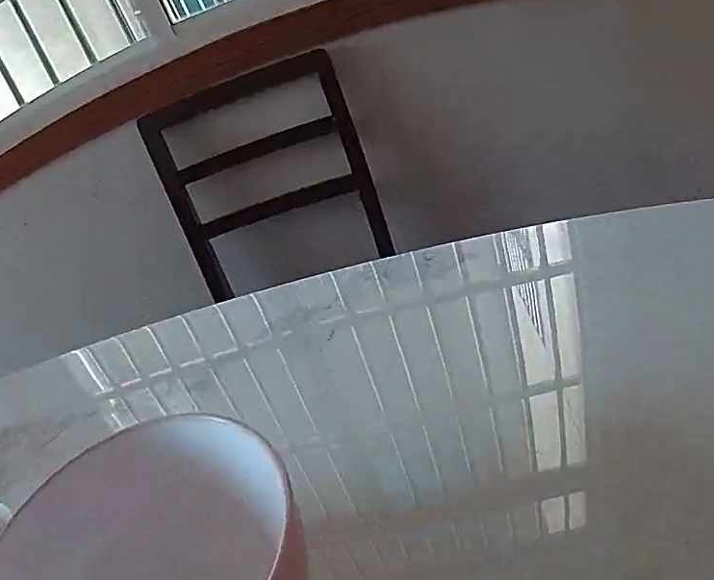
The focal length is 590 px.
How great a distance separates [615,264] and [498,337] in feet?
0.367

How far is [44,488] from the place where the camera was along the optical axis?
0.753 ft

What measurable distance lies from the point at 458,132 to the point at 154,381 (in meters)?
0.720

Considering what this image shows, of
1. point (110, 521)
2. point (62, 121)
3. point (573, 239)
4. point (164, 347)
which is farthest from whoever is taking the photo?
point (62, 121)

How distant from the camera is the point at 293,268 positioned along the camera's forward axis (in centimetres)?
108.5

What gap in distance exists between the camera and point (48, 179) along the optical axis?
992mm

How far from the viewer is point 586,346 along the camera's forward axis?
0.326 meters

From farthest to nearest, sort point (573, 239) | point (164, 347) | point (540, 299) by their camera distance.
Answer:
point (164, 347) > point (573, 239) > point (540, 299)

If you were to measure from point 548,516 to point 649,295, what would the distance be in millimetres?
182

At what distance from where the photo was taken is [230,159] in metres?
0.976

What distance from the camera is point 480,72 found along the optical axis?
931 millimetres

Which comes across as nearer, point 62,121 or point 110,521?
point 110,521

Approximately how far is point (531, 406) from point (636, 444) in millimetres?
61

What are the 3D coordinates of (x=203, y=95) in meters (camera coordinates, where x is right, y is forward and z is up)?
(-0.241, 0.929, 0.333)

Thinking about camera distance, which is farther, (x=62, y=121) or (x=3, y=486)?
(x=62, y=121)

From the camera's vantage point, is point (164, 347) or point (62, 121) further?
point (62, 121)

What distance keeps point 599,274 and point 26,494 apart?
43.7cm

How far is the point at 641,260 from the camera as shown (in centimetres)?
38.7

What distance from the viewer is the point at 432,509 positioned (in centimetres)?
25.8

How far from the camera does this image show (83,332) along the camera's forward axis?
1.141 metres

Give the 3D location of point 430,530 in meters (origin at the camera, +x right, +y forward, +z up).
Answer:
(0.034, 0.248, -0.106)

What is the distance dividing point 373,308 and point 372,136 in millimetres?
624

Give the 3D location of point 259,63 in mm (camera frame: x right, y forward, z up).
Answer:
(-148, 920, 379)
